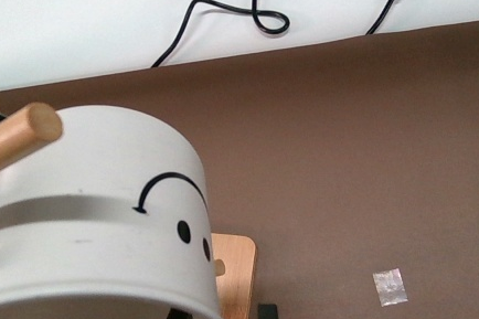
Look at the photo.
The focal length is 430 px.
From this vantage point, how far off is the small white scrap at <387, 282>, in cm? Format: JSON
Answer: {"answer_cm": 38.6}
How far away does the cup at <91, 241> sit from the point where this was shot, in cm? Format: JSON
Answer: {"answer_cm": 12.5}
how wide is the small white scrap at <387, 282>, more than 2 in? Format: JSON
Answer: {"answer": false}
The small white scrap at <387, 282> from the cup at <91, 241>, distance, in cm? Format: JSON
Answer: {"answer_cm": 32.2}
